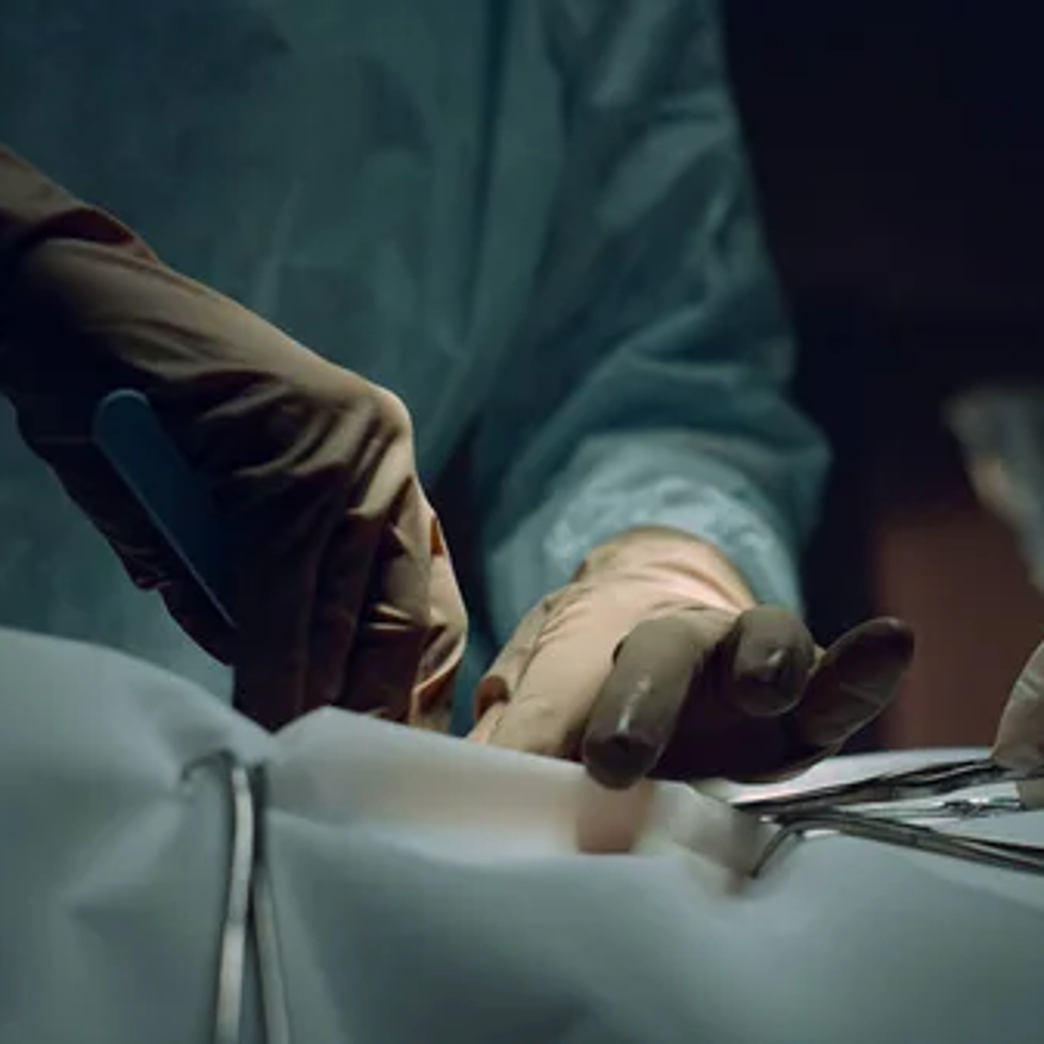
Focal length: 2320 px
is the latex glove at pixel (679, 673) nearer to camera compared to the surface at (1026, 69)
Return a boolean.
False
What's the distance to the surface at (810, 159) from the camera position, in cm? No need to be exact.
55 cm.
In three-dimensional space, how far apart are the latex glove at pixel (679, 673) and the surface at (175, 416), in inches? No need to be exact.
6 in.
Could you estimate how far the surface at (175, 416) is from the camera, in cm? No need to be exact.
61 cm.
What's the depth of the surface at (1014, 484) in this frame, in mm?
487 mm.
